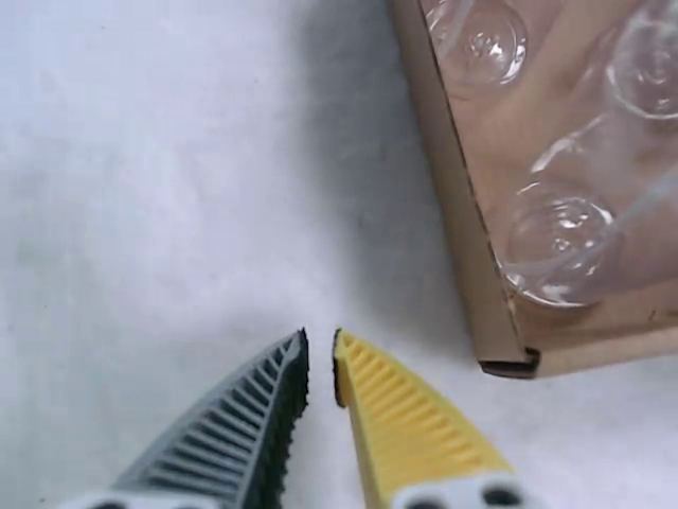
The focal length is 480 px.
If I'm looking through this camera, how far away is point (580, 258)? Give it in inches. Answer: Its depth is about 6.3 in.
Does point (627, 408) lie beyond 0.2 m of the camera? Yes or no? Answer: no
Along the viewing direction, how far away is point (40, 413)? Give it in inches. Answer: The camera is 6.3 in from point (40, 413).
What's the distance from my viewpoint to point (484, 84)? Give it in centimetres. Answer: Close to 17.3 cm.
